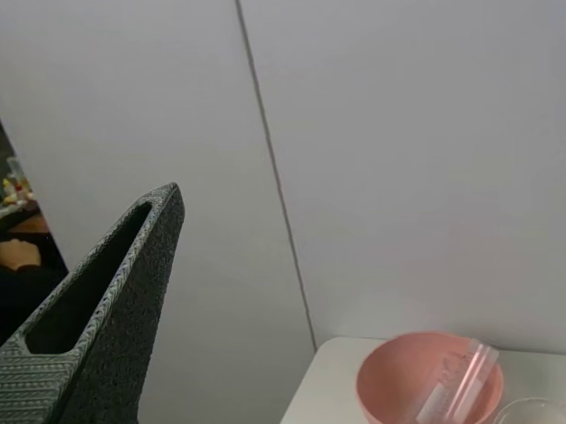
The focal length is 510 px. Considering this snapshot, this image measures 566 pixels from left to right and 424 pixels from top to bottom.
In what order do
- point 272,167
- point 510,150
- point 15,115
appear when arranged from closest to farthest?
point 510,150, point 272,167, point 15,115

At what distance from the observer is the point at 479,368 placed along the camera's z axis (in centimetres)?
51.9

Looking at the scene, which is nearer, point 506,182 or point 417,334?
point 506,182

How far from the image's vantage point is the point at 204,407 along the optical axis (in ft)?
2.964

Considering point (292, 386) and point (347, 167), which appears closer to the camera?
point (347, 167)

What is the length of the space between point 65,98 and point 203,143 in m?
0.196

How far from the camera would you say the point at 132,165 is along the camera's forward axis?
2.268ft

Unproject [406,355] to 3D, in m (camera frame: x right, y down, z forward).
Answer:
(0.143, 0.165, 0.567)

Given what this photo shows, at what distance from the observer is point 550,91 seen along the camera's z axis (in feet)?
1.495

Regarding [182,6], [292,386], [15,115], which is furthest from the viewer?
[292,386]

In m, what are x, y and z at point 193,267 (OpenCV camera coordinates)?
(-0.125, 0.080, 0.742)

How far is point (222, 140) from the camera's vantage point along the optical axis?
2.040 feet

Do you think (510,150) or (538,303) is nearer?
(510,150)

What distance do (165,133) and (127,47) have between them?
0.351 ft

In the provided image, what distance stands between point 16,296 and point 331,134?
783 mm

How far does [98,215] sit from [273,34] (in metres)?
0.388

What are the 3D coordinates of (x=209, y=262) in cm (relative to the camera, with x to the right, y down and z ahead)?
(-10.0, 7.1, 72.6)

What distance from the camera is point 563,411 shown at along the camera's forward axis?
50.9 cm

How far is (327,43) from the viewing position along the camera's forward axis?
20.45 inches

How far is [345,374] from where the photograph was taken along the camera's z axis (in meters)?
0.645

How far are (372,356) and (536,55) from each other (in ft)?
1.153

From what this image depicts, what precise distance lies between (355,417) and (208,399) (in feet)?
1.248

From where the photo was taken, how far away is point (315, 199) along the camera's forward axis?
0.612m
